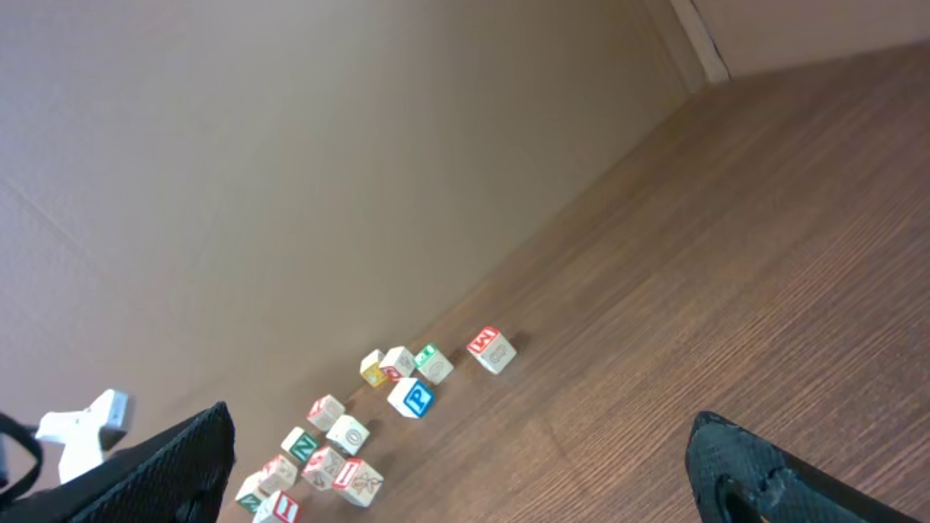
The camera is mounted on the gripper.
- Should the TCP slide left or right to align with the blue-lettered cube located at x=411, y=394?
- left
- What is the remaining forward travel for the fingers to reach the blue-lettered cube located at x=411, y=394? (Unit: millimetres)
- 316 mm
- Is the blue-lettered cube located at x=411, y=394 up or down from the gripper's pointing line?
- down
